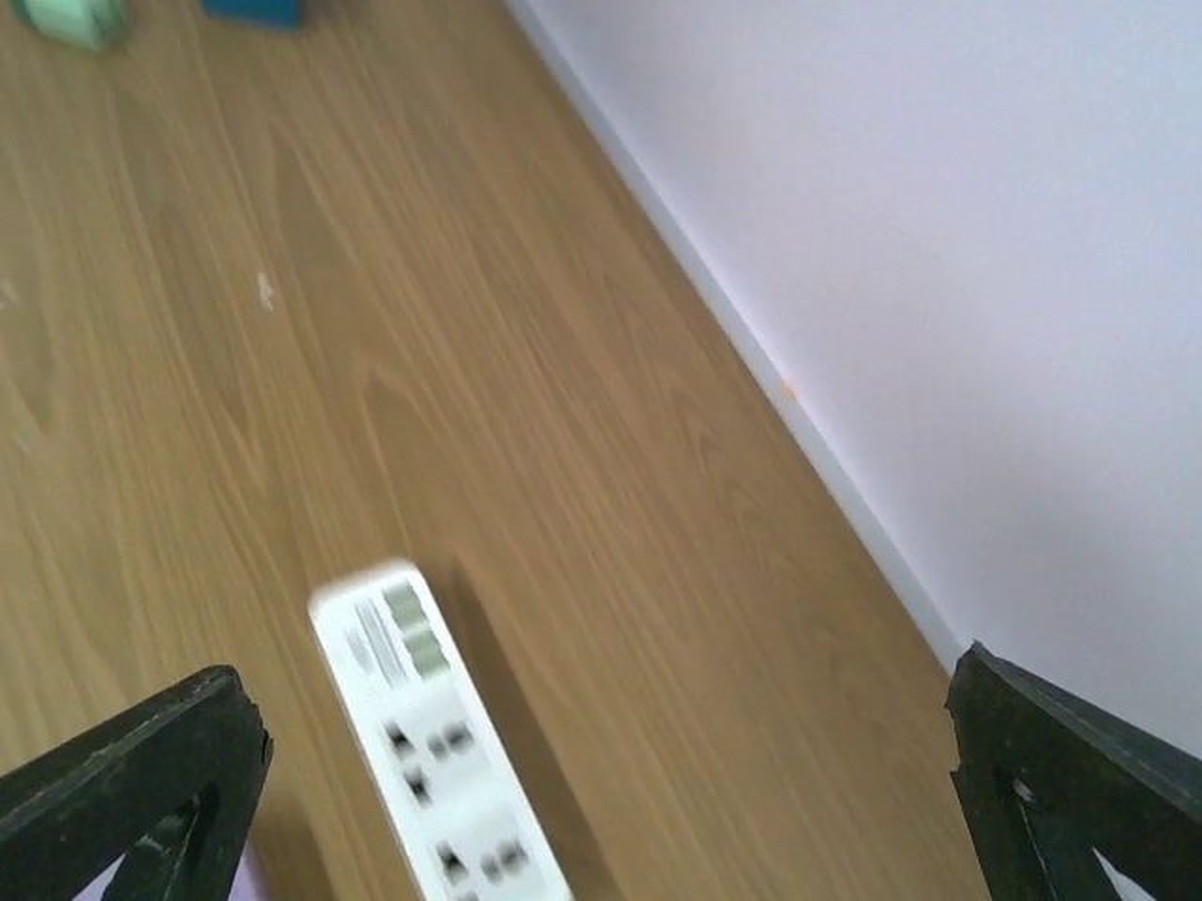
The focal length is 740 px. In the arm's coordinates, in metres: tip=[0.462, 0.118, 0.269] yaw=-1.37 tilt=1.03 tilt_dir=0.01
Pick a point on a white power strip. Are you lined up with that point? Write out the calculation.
White power strip: at (464, 824)
Where the gripper would land if it went straight down: (434, 833)
Gap right in the image ≈ 0.011 m
Gap up in the image ≈ 0.003 m
Image right, in the arm's axes = (cos(yaw), sin(yaw)) = (cos(-1.37), sin(-1.37)) = (0.199, -0.980)
Image up, in the arm's axes = (-sin(yaw), cos(yaw)) = (0.980, 0.199)
Move = gap right * image right + gap up * image up = 0.011 * (0.199, -0.980) + 0.003 * (0.980, 0.199) = (0.005, -0.010) m
Target = tip + move = (0.462, 0.118) + (0.005, -0.010) = (0.467, 0.108) m
Length of the move = sqrt(0.005^2 + (-0.010)^2) = 0.011 m
Lined up (within 0.02 m)? 0.011 < 0.02, so yes
